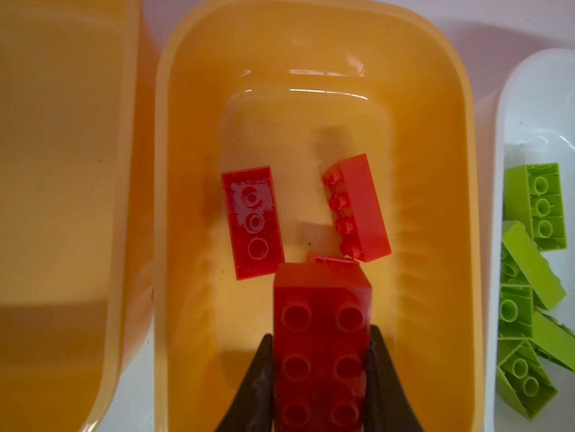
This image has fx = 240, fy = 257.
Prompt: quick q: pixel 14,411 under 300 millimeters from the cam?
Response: yes

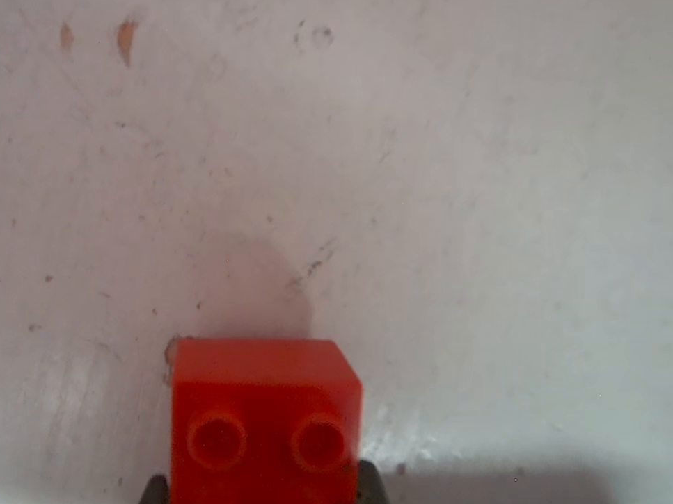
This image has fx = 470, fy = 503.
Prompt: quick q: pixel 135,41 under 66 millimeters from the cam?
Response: no

